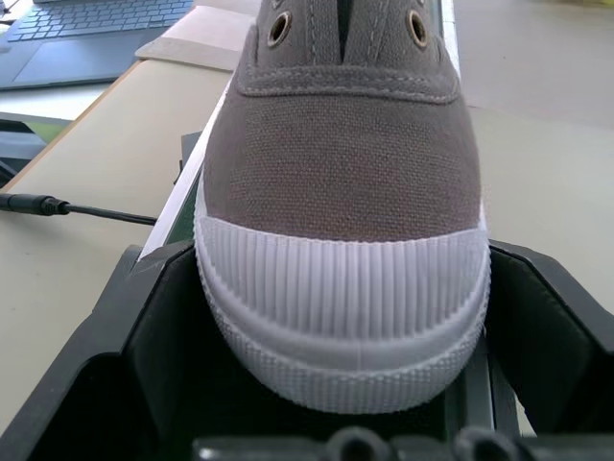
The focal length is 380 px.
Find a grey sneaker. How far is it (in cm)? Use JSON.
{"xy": [342, 242], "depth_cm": 6.4}
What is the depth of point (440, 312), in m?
0.067
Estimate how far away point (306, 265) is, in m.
0.064
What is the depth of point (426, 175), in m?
0.069
